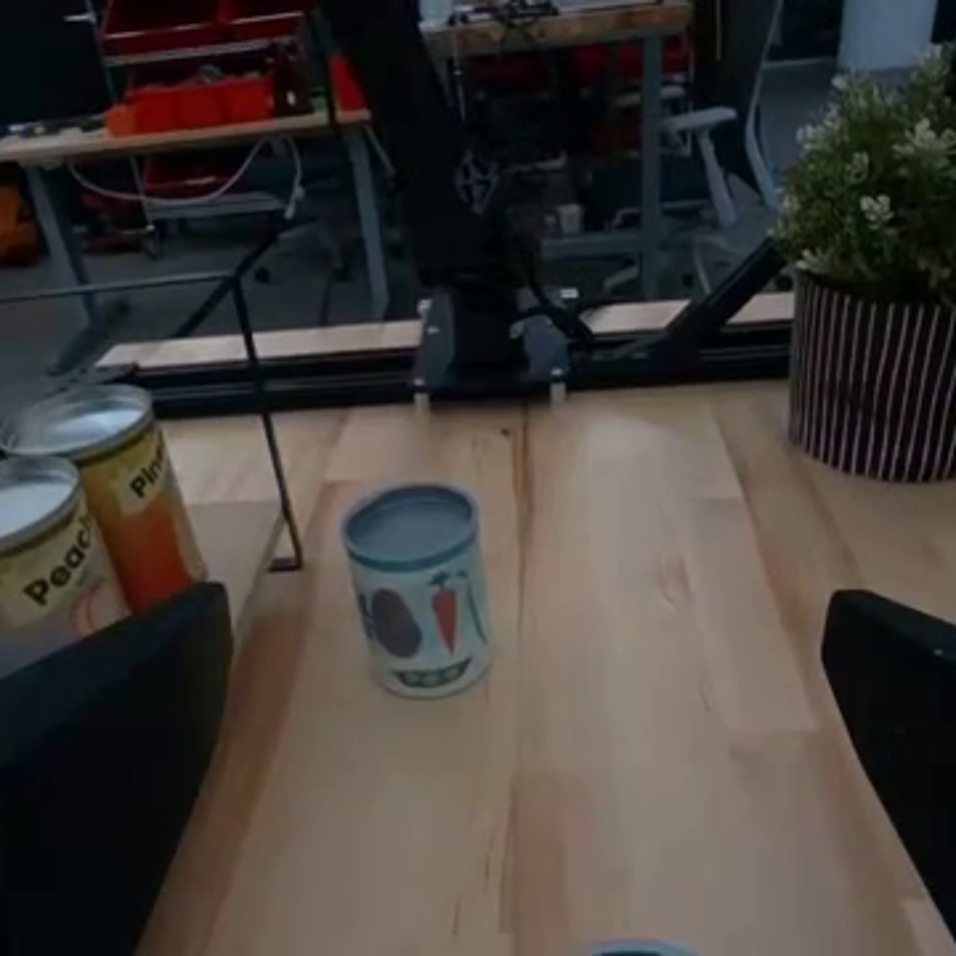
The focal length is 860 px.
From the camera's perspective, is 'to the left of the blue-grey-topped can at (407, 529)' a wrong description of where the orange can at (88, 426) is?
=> no
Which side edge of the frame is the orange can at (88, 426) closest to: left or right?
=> left
